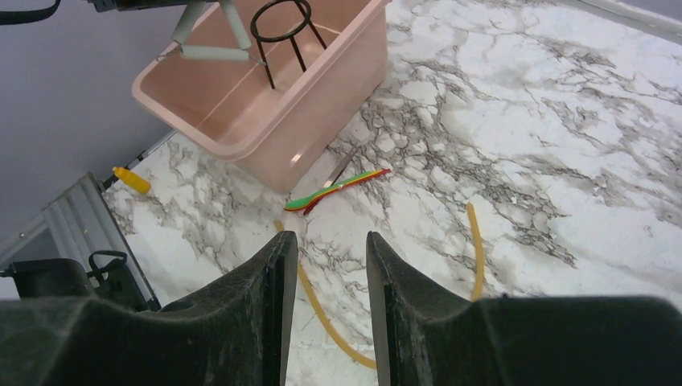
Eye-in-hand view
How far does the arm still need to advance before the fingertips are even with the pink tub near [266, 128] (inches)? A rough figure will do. Something like 7 in.
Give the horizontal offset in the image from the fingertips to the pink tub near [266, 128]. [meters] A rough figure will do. Roughly 0.07 m left.
